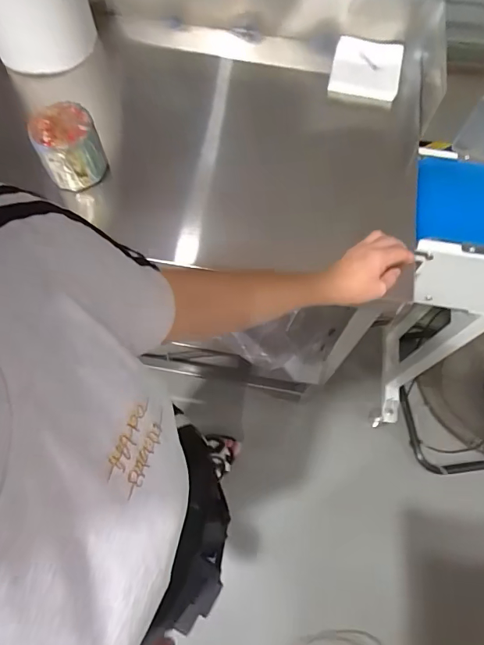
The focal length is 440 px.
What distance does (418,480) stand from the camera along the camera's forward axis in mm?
1394

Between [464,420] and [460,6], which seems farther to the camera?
[460,6]

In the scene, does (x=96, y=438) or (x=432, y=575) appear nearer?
(x=96, y=438)

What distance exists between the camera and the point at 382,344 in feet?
4.495

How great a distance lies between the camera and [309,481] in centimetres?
143.8

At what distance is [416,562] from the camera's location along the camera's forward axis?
1327mm

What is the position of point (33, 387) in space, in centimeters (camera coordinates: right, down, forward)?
(-10.8, 3.4, 22.9)

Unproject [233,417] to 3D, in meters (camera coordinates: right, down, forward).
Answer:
(-0.028, 0.319, 1.485)

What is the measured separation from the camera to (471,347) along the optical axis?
1228mm

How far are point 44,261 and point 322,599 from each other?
1.407 m

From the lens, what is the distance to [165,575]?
33.4cm

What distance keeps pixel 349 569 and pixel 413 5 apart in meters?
1.415

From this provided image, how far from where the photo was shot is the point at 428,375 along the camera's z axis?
4.365ft

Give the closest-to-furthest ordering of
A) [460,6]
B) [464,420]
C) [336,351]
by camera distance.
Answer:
1. [336,351]
2. [464,420]
3. [460,6]

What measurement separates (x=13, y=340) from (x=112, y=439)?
0.088m

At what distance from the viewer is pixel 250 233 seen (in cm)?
118.5

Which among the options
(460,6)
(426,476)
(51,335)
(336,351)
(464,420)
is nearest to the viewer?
(51,335)

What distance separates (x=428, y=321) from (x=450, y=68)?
5.178 ft

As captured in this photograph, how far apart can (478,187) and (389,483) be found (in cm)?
96.5

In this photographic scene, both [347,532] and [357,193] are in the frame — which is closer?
[357,193]

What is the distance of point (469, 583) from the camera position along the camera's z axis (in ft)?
4.194

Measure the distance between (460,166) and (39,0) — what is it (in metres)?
0.714

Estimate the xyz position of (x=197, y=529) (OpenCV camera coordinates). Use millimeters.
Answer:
(-51, 234, 500)
